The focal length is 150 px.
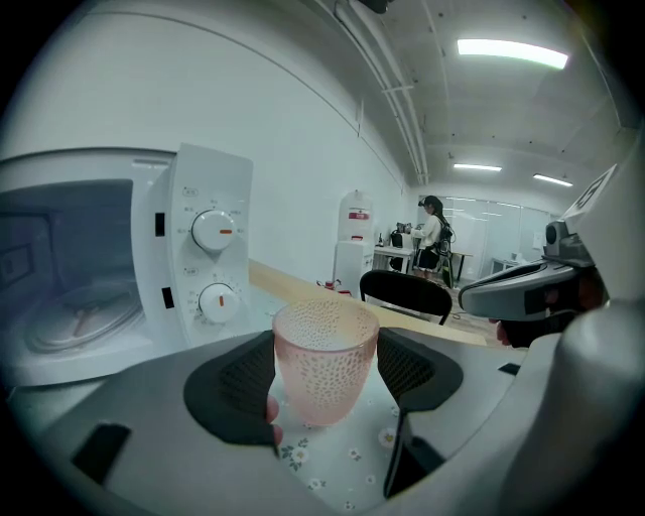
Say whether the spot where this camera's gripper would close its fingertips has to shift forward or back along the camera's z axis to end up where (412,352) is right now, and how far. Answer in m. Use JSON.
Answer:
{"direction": "back", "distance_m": 0.054}

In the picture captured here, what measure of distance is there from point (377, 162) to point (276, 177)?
1875 mm

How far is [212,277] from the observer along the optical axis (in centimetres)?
13.3

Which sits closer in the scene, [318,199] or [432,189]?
[318,199]

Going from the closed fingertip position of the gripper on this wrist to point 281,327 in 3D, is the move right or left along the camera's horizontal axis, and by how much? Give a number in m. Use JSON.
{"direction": "left", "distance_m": 0.036}

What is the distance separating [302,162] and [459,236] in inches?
200.28

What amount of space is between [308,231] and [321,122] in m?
0.945

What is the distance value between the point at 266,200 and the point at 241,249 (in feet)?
2.549

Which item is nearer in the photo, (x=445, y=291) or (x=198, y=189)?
(x=198, y=189)

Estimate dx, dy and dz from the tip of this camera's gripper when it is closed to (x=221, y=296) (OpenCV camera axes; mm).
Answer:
(-110, -14, 21)

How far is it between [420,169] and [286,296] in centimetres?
456.8

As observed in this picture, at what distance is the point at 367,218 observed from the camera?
137.3 cm

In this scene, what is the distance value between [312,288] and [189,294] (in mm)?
362

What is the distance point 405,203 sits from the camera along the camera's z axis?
12.999ft

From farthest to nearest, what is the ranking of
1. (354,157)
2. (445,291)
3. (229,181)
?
1. (354,157)
2. (445,291)
3. (229,181)

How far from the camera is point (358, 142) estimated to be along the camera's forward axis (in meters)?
1.521

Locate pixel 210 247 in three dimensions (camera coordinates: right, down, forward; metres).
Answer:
(-0.102, -0.008, 0.118)

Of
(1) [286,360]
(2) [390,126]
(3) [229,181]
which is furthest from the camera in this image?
(2) [390,126]

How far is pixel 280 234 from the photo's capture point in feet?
3.092

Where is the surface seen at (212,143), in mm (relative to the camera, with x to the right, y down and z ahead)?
(-528, -535, 521)

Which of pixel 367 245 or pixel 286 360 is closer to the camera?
pixel 286 360

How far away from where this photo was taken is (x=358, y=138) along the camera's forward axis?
1512 millimetres

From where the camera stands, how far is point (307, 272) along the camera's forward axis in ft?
3.930

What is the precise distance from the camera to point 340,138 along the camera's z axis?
125.5cm

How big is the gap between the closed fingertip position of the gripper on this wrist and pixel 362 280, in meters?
0.666

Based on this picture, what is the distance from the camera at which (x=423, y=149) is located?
234.1 cm

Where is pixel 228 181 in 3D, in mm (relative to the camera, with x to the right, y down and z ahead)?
(-95, -75, 128)
